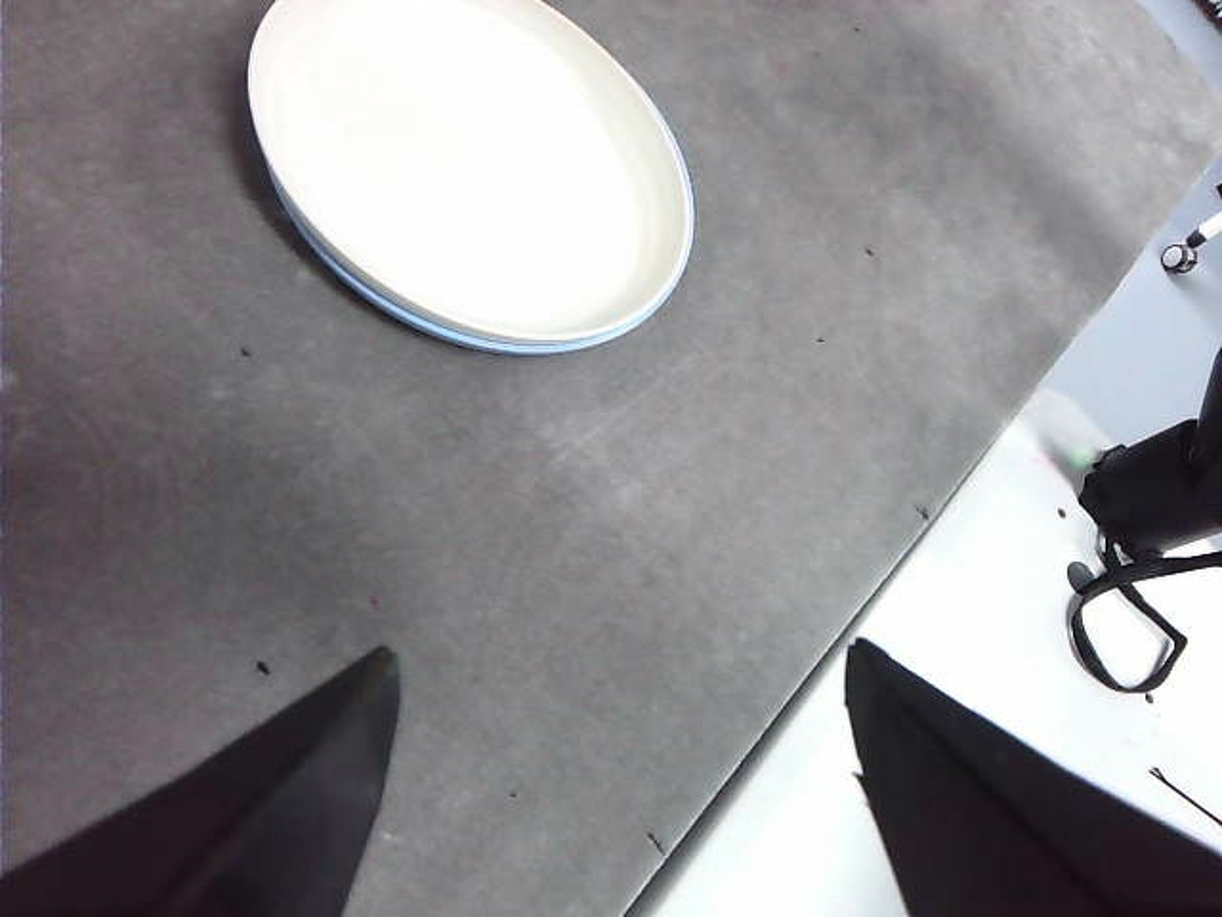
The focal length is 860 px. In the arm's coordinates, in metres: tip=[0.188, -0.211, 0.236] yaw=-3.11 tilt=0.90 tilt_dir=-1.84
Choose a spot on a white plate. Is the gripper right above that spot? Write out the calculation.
White plate: at (470, 165)
Going straight down, the gripper lands at: (411, 818)
Error right in the image ≈ -0.006 m (as if seen from straight overhead; perspective puts the point's pixel right of the landing spot)
Error up in the image ≈ 0.288 m
Image right, in the arm's axes = (cos(yaw), sin(yaw)) = (cos(-3.11), sin(-3.11)) = (-1.000, -0.032)
Image up, in the arm's axes = (-sin(yaw), cos(yaw)) = (0.032, -1.000)
Move = error right × image right + error up × image up = -0.006 × (-1.000, -0.032) + 0.288 × (0.032, -1.000) = (0.015, -0.288) m
Target = tip + move = (0.188, -0.211) + (0.015, -0.288) = (0.203, -0.499) m
Distance to move = √(0.015² + (-0.288)²) = 0.288 m
Lined up (within 0.02 m)? 0.288 ≥ 0.02, so no
